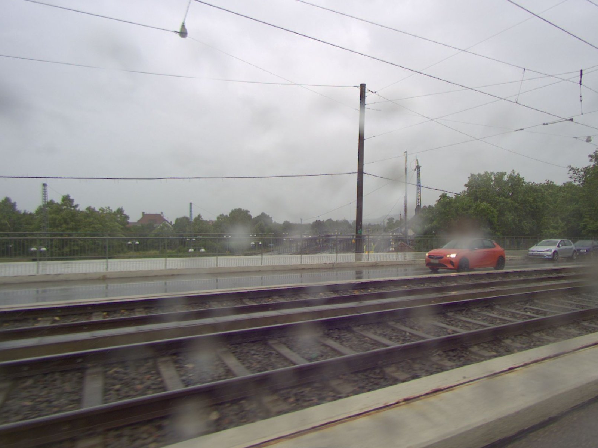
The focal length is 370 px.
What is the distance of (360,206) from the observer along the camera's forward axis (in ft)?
83.0

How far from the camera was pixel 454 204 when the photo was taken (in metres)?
35.8

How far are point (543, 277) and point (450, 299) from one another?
6.18 meters

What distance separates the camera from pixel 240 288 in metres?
8.69

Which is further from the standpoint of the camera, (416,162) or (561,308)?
(416,162)

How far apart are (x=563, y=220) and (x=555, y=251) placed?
101ft

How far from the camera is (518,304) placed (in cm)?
685

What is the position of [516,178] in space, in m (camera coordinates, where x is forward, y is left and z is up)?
(75.40, -46.34, 9.41)

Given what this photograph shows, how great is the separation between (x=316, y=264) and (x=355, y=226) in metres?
8.14

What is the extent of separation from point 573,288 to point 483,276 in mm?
3038

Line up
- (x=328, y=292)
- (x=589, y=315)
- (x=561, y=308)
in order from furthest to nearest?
(x=328, y=292), (x=561, y=308), (x=589, y=315)

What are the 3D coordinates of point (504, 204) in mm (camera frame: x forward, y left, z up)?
(71582, -41432, 3822)

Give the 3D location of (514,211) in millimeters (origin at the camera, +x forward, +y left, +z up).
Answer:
(73976, -45167, 2624)

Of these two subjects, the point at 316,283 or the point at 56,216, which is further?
the point at 56,216

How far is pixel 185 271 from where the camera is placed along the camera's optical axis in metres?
15.3

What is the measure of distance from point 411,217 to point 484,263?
25.3 m

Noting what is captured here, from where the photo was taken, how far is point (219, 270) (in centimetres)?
1575

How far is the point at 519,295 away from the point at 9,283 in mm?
14999

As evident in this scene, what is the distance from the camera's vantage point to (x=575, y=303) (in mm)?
6885

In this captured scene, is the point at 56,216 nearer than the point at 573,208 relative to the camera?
No

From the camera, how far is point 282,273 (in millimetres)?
17059

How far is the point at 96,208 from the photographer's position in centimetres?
8199

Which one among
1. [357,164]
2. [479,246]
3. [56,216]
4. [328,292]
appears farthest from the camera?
[56,216]
